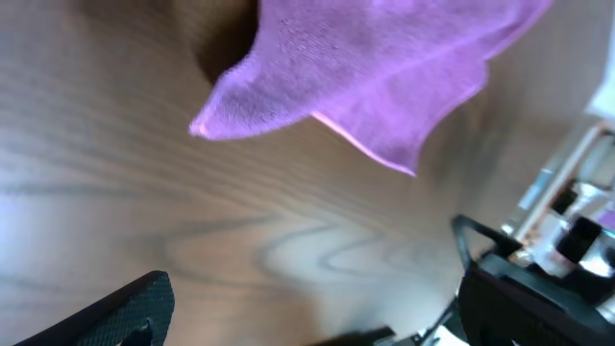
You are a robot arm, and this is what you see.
(1) Left or right: where is the soft lilac terry cloth near (370, 63) relative to the jaws?
Solution: right
(2) Going 30 centimeters along the direction the fingers point: short of the soft lilac terry cloth near (370, 63) still? Write 1 for yes and 0 for no.
Solution: 0
